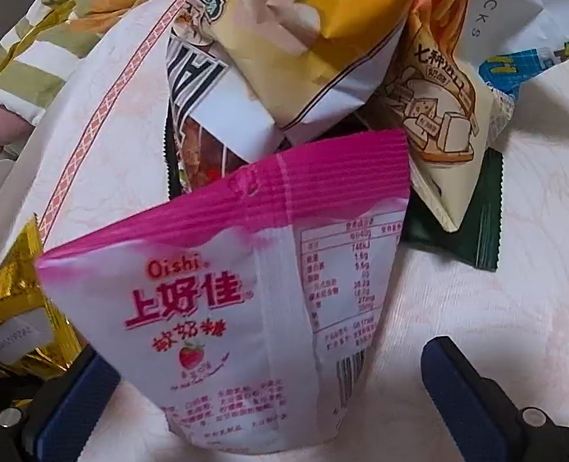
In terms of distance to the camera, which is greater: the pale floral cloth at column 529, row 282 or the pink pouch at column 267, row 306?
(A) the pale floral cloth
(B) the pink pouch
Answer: A
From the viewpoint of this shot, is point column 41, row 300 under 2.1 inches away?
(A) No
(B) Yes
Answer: A
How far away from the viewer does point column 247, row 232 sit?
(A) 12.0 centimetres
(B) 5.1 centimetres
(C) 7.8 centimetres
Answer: C
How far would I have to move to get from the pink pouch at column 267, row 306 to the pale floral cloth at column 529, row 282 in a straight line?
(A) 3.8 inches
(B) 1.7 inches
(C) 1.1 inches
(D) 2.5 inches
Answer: A
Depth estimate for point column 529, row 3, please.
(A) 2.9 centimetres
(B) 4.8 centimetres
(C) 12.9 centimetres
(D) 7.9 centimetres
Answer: D
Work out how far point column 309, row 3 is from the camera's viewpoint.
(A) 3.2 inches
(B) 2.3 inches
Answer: A
